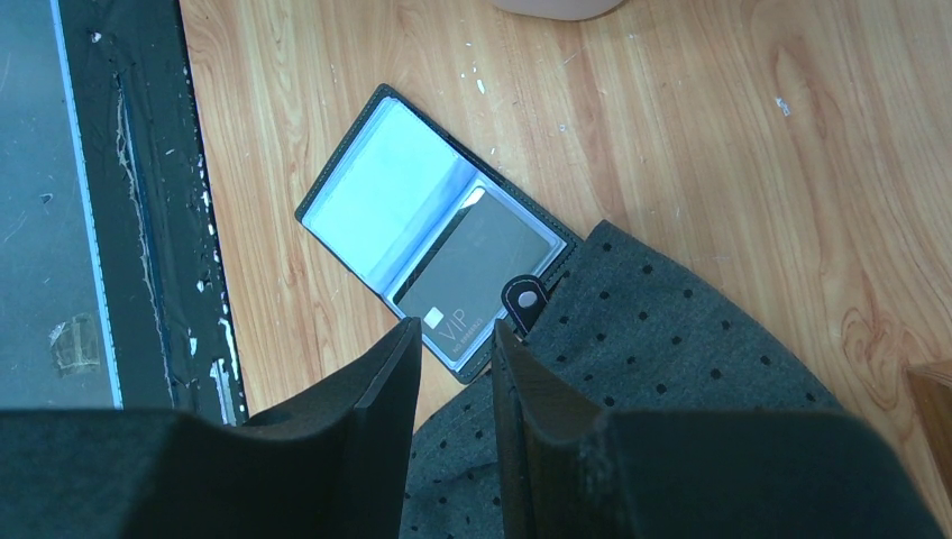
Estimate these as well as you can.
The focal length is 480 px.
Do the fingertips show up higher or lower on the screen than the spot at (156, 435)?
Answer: higher
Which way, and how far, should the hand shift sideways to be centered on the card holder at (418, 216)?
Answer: 25 mm left
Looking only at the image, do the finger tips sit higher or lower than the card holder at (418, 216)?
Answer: lower
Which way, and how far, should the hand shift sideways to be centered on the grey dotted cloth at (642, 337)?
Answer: 86 mm right
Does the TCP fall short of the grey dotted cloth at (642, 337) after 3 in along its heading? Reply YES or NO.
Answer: NO
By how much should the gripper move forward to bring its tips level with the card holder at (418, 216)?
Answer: about 122 mm
